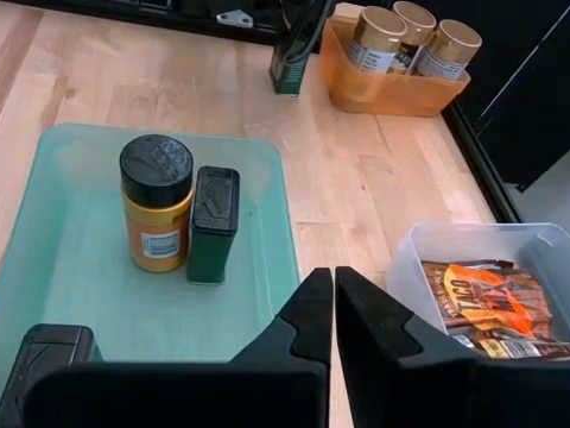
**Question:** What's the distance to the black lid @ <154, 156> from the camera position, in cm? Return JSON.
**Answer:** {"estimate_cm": 24.3}

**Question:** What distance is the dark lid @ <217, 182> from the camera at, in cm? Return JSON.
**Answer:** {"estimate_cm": 27.9}

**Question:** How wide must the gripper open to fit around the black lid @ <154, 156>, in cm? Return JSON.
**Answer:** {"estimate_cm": 4.1}

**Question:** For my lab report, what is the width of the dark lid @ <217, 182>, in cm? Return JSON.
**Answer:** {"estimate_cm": 2.9}

